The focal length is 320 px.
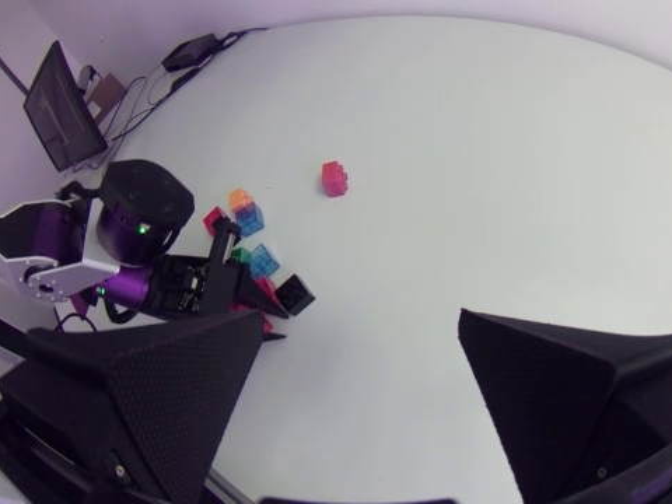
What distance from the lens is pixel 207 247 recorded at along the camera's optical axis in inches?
17.44

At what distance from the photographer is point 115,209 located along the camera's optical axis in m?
0.16

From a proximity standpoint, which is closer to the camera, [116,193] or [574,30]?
[116,193]

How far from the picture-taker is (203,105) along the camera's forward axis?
0.66 metres

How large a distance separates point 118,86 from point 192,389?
2337 millimetres

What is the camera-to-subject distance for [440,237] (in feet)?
1.06

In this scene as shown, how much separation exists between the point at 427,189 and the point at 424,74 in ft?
0.76

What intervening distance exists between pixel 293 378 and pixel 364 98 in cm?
41.1

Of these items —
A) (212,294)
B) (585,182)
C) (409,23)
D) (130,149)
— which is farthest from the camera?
(130,149)

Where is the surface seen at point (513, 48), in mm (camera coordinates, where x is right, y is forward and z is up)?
(302, 409, 356)

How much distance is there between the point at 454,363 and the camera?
0.879 ft

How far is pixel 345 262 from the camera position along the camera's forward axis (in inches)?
13.88

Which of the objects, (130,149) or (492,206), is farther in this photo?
(130,149)

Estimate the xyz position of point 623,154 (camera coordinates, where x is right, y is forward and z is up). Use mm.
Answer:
(366, 269, 121)

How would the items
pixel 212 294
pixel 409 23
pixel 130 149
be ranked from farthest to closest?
pixel 130 149
pixel 409 23
pixel 212 294

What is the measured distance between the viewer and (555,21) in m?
0.39

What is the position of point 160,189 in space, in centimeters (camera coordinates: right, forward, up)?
(-12.0, 19.1, 4.0)

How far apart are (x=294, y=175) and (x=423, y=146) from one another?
0.594 feet

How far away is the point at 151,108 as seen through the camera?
803 mm

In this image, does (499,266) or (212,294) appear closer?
(212,294)

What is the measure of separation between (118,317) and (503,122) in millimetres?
507

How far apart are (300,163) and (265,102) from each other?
0.21m

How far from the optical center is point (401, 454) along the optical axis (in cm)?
24.9
